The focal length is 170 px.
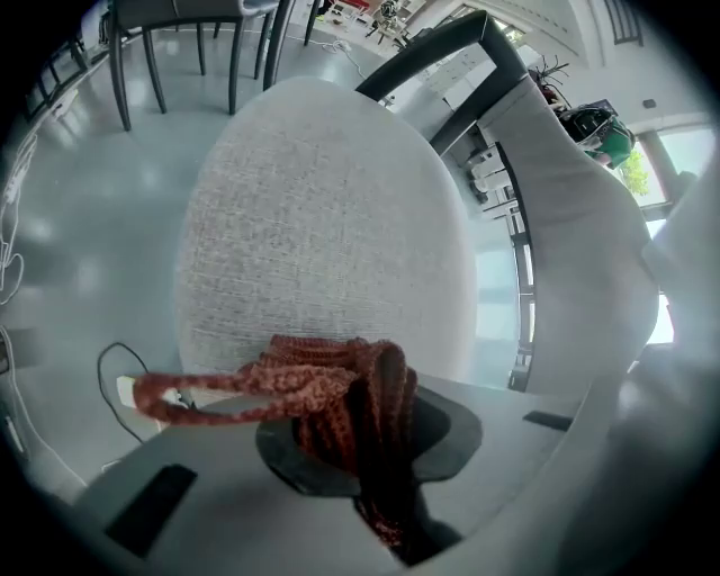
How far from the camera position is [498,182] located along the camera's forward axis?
1.144 metres

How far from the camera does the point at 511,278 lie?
5.805ft

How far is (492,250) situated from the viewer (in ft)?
4.738

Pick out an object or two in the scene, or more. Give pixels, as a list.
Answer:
- red-brown knitted cloth (338,388)
- seat (326,226)

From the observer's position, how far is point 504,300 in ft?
5.102
